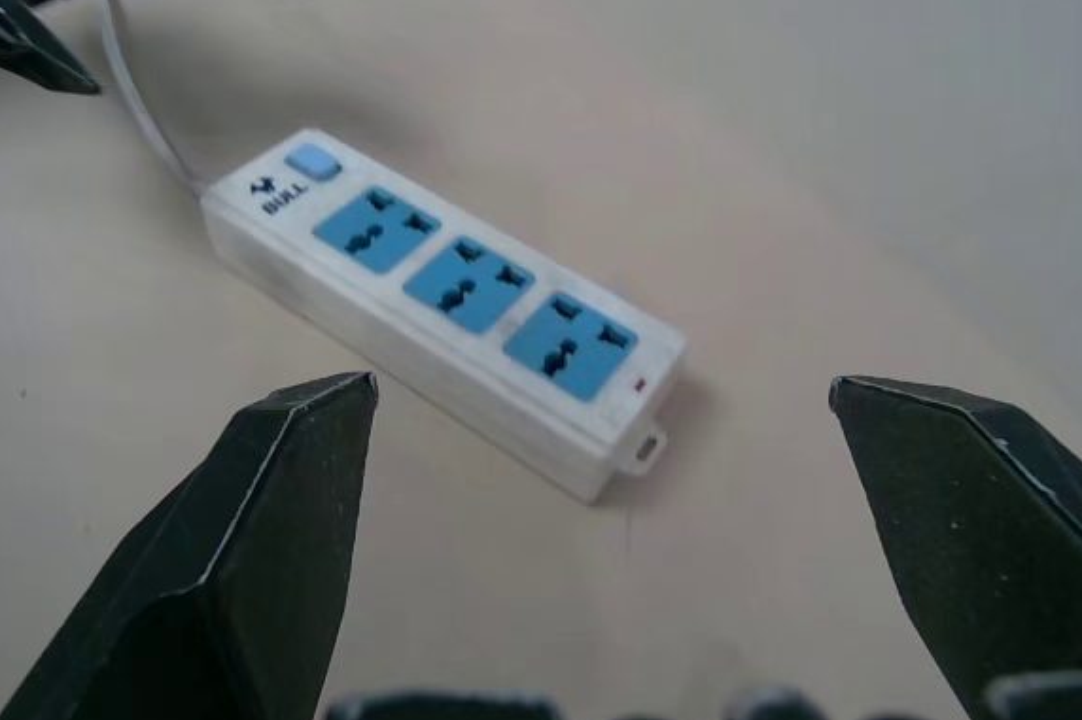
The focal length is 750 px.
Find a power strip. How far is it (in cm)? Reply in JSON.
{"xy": [532, 354], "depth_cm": 23.4}
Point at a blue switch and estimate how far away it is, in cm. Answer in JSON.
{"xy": [311, 159], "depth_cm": 27.4}
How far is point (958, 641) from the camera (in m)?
0.075
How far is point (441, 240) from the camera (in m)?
0.260
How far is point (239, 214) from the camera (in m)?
0.259
